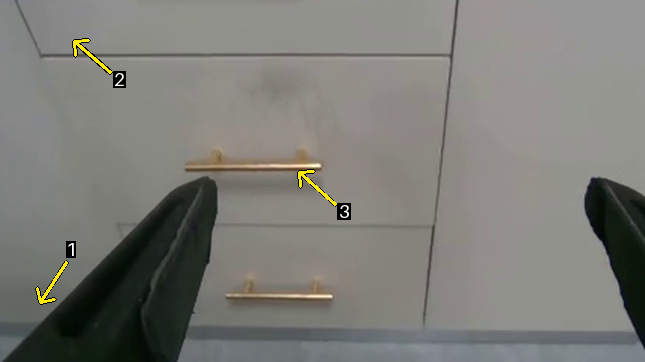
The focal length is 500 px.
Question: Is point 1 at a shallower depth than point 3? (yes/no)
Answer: No

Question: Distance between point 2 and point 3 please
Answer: 24.5 centimetres

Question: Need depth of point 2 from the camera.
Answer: 48.4 centimetres

